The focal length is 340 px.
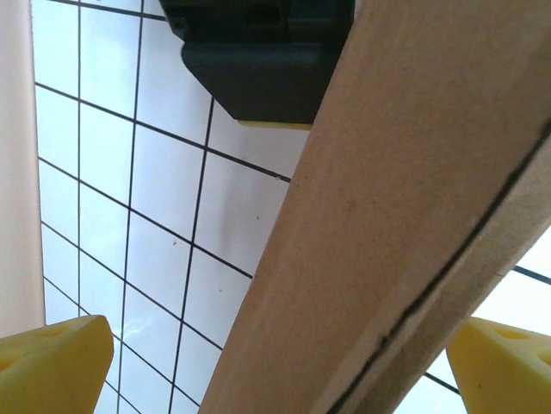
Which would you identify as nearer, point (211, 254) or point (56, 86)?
point (211, 254)

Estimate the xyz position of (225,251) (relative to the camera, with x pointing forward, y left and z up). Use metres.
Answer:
(0.324, 0.045, -0.040)

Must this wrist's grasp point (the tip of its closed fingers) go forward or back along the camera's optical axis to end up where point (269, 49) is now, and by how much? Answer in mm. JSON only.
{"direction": "forward", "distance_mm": 19}

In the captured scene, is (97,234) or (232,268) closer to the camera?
(232,268)

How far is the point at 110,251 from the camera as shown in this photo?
428 mm

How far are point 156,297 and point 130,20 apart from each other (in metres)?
0.295

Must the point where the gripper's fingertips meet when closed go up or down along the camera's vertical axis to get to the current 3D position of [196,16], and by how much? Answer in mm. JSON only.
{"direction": "up", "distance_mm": 96}

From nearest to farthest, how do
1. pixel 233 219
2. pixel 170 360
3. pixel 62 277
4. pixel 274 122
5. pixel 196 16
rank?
pixel 196 16 → pixel 274 122 → pixel 233 219 → pixel 170 360 → pixel 62 277

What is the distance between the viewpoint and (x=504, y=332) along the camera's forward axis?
0.081 meters

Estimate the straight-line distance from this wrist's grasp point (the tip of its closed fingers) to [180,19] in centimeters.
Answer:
10.3

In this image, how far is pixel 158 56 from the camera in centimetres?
31.6

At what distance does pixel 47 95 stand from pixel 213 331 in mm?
359

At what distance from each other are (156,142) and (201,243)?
0.365 ft

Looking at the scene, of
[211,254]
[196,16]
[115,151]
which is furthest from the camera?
[115,151]

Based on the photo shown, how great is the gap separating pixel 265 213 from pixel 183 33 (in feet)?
0.614

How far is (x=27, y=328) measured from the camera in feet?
1.969

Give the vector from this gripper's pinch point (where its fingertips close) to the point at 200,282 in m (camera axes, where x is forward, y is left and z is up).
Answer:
(0.258, 0.078, -0.042)

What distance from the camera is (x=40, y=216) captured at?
0.509 meters

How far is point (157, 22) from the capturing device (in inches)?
12.13

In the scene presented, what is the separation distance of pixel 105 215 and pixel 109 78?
0.528ft

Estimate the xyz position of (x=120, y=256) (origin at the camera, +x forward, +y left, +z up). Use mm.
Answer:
(419, 190, -59)

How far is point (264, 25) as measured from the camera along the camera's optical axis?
0.106m

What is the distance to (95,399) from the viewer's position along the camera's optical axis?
88 millimetres

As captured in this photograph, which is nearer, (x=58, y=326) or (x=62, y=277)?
(x=58, y=326)

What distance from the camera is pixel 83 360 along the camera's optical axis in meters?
0.082

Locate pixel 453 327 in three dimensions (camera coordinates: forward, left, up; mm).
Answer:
(63, -34, -22)

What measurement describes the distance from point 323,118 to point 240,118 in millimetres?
83
